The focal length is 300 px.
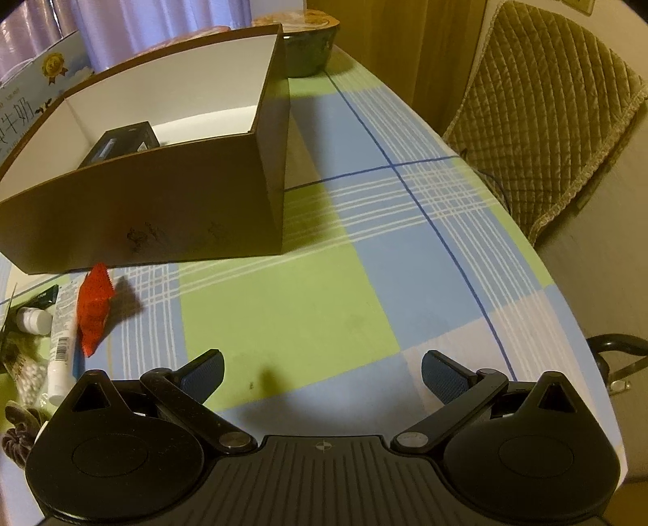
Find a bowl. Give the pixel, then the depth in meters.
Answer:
(307, 44), 0.338 meters

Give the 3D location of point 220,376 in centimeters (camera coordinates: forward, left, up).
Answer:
(12.2, 4.4, -4.2)

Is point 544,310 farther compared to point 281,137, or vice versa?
point 281,137

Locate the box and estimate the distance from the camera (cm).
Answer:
[142, 211], 18.3 cm

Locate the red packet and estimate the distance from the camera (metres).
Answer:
(93, 307), 0.195 metres

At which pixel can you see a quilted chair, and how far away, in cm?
[538, 120], 48.8 cm

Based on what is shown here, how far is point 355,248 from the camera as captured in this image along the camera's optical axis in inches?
9.75

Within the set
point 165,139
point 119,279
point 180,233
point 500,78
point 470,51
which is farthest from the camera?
point 470,51

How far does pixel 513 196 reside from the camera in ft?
2.13

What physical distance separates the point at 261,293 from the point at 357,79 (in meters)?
0.38

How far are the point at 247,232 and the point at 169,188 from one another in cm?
6.8

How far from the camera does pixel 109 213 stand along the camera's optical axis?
17.9cm

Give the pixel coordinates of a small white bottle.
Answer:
(34, 319)

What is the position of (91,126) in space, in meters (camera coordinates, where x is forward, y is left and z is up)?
(0.324, 0.363, 0.242)

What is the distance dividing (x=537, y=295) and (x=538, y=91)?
0.58 meters

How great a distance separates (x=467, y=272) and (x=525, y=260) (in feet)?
0.22

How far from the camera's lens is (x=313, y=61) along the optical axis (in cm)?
37.9

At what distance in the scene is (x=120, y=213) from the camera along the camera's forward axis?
181 millimetres

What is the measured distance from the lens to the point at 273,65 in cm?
17.9

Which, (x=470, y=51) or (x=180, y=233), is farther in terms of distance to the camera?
(x=470, y=51)

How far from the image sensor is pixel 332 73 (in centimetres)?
40.9

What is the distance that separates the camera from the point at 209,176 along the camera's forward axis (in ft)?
0.54
